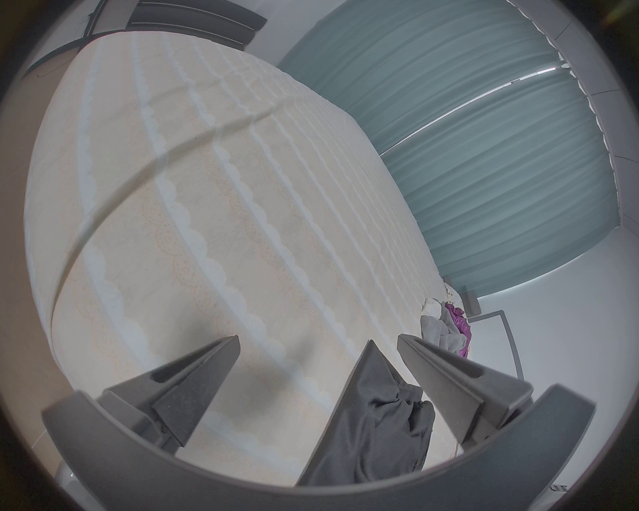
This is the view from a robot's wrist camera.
Q: Could you check which is nearer to the camera, the surface at (350, 126) or the surface at (379, 109)?
A: the surface at (350, 126)
Q: Which one is more distant from the lens: the surface at (394, 348) or the surface at (424, 143)?
A: the surface at (424, 143)
Q: I need to know: is the surface at (343, 243) nearer the camera than the surface at (475, 305) is?
A: yes
Q: Say the depth of the surface at (392, 333).
A: 30.6 cm
